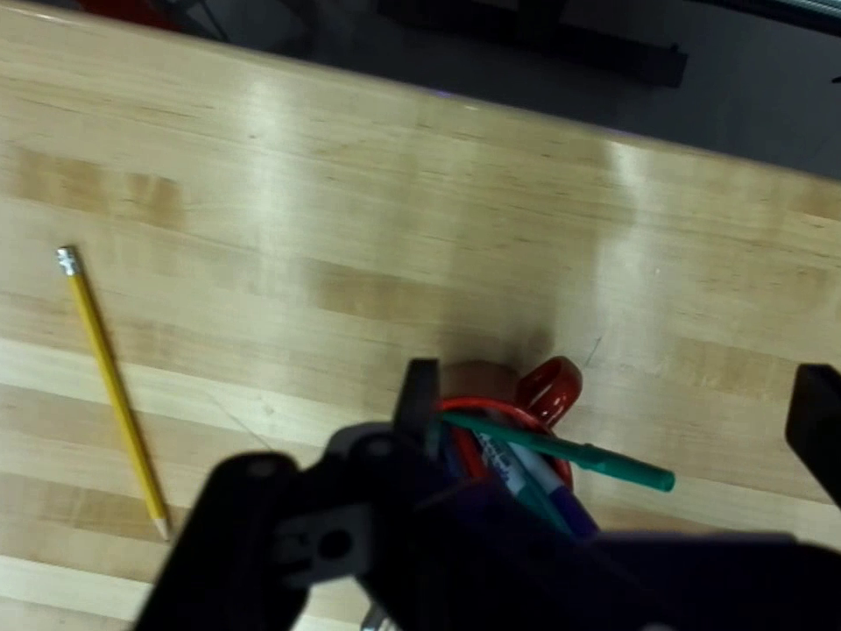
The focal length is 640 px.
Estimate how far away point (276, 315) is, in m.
0.35
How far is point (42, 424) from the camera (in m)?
0.37
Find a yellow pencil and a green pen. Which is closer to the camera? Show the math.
Yellow pencil: at (68, 255), depth ≈ 34.4 cm
Green pen: at (594, 458), depth ≈ 25.2 cm
Comparison: 25.2 < 34.4
Closer to the camera: green pen
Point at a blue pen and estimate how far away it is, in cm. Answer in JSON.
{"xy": [579, 520], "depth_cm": 26.1}
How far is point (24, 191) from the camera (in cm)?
34.3
